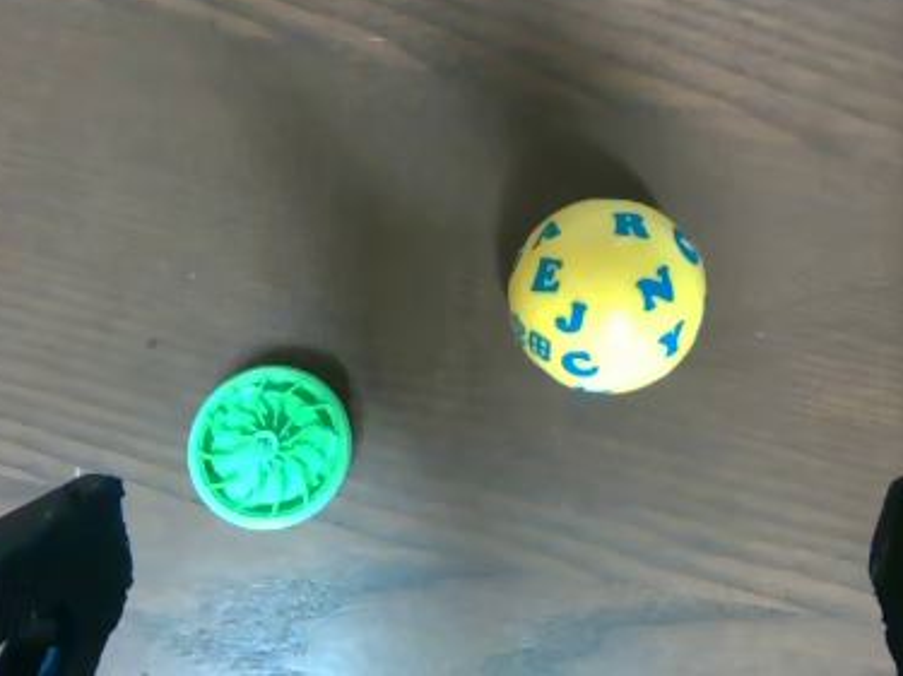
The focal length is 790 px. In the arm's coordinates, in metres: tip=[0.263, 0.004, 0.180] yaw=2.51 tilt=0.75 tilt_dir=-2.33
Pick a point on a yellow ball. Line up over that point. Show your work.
Yellow ball: at (605, 292)
Going straight down, the gripper lands at: (420, 492)
Error right in the picture ≈ 0.051 m
Error up in the picture ≈ 0.059 m
Picture right, in the arm's axes = (cos(yaw), sin(yaw)) = (cos(2.51), sin(2.51)) = (-0.807, 0.590)
Picture up, in the arm's axes = (-sin(yaw), cos(yaw)) = (-0.590, -0.807)
Move = error right × picture right + error up × picture up = 0.051 × (-0.807, 0.590) + 0.059 × (-0.590, -0.807) = (-0.076, -0.018) m
Goal = tip + move = (0.263, 0.004) + (-0.076, -0.018) = (0.187, -0.014) m
Length of the move = √((-0.076)² + (-0.018)²) = 0.078 m
Already lined up (within 0.02 m)? 0.078 ≥ 0.02, so no
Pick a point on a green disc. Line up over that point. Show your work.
Green disc: at (273, 424)
Going straight down, the gripper lands at: (420, 492)
Error right in the picture ≈ -0.050 m
Error up in the picture ≈ 0.021 m
Picture right, in the arm's axes = (cos(yaw), sin(yaw)) = (cos(2.51), sin(2.51)) = (-0.807, 0.590)
Picture up, in the arm's axes = (-sin(yaw), cos(yaw)) = (-0.590, -0.807)
Move = error right × picture right + error up × picture up = -0.050 × (-0.807, 0.590) + 0.021 × (-0.590, -0.807) = (0.028, -0.046) m
Goal = tip + move = (0.263, 0.004) + (0.028, -0.046) = (0.291, -0.042) m
Length of the move = √(0.028² + (-0.046)²) = 0.054 m
Already lined up (within 0.02 m)? 0.054 ≥ 0.02, so no
